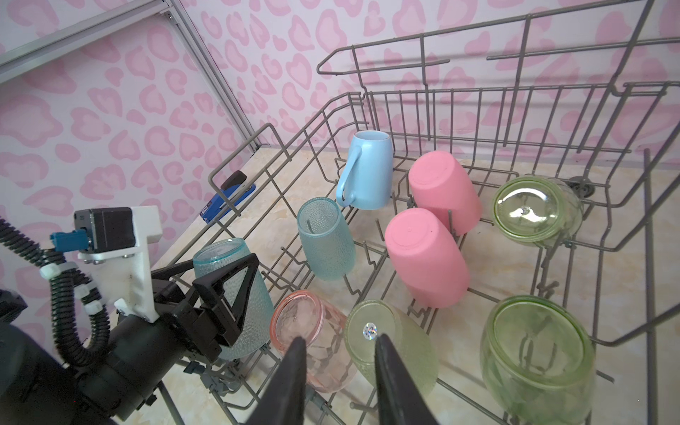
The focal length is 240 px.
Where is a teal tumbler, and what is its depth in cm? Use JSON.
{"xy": [327, 241], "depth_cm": 29.7}
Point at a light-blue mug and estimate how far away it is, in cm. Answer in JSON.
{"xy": [364, 185], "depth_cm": 37.2}
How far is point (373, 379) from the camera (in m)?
0.195
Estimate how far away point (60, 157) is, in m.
0.485
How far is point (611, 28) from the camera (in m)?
0.312
